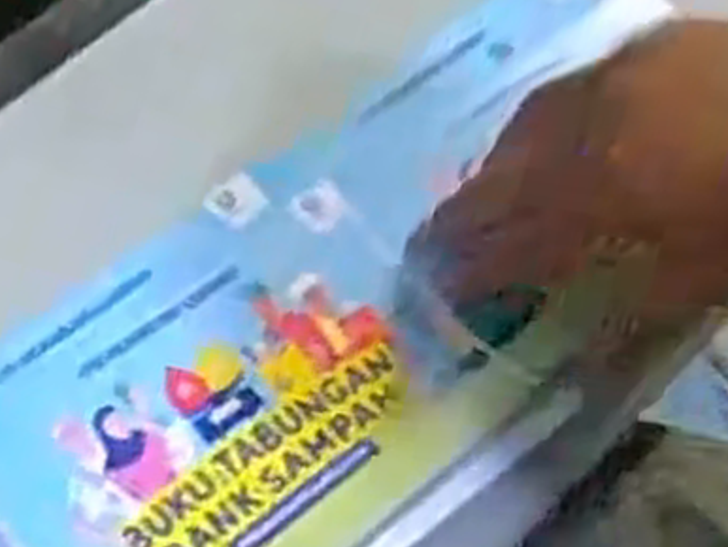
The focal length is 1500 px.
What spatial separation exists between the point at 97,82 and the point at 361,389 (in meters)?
0.18

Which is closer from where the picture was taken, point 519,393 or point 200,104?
point 519,393

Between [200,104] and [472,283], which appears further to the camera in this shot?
[200,104]

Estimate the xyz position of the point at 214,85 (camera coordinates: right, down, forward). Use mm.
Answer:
(-59, -74, 600)

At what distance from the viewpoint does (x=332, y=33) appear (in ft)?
2.00

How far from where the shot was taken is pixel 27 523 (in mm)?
450

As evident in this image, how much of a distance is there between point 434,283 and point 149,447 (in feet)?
0.35

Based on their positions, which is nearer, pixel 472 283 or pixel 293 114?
pixel 472 283

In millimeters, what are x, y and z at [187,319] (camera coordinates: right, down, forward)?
(-56, 15, 482)

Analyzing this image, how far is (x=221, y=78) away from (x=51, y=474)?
7.99 inches

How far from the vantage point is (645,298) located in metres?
0.49

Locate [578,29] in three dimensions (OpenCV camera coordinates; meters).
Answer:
(0.080, -0.091, 0.560)

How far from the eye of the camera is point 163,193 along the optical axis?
58.8 centimetres

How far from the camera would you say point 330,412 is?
0.48 metres

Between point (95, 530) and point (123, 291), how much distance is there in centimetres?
7.9

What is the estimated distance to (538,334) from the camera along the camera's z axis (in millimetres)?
484

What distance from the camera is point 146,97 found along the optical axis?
589mm

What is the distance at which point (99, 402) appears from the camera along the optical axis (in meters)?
0.47

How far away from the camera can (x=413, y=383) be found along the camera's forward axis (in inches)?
18.97

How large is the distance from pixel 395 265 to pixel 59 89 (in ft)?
0.53

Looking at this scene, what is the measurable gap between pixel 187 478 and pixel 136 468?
1.6 centimetres
